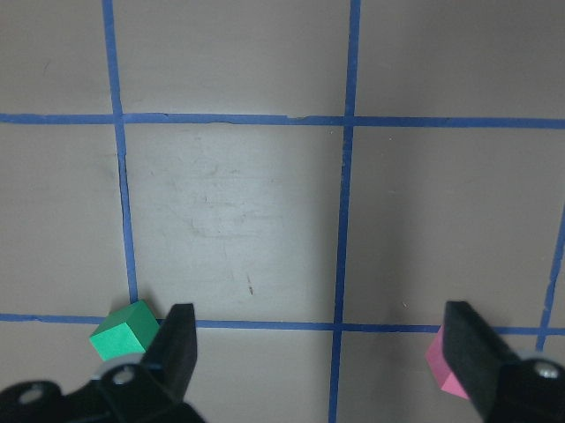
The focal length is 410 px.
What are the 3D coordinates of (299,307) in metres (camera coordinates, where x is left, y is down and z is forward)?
(-0.012, 0.114, 0.482)

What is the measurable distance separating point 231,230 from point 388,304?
200 mm

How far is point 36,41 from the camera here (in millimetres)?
410

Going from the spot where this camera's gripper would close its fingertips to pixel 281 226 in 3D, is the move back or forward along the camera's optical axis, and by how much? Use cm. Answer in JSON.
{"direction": "forward", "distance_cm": 29.7}

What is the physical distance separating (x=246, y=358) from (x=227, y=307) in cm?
7.1

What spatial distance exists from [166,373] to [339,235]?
1.171 feet

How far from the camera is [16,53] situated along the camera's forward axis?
1.357 feet

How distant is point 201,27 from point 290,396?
1.426 feet

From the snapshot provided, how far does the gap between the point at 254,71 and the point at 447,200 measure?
24.2 centimetres

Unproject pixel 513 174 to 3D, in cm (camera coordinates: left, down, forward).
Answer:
(-23.5, -3.7, 43.3)

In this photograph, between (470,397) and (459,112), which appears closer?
(470,397)

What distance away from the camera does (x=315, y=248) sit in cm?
46.1

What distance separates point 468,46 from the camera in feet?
1.31

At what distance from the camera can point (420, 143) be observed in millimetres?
427

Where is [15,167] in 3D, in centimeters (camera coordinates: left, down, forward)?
(29.7, -4.6, 44.5)

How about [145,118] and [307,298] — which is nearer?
[145,118]

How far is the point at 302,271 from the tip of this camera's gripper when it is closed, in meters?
0.31

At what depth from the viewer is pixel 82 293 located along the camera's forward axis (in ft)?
1.59

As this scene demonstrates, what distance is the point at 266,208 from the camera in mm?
451

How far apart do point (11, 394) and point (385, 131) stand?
390 millimetres

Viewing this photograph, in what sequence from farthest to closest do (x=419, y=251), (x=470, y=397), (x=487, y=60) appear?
(x=419, y=251), (x=487, y=60), (x=470, y=397)

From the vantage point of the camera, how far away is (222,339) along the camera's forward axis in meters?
0.50

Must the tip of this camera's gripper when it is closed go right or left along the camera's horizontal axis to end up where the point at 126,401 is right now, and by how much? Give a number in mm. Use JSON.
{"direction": "left", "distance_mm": 47}

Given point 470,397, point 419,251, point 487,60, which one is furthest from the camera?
point 419,251

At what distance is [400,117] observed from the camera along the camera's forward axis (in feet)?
1.38

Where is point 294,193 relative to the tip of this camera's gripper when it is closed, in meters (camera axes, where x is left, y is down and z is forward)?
(0.006, -0.057, 0.286)
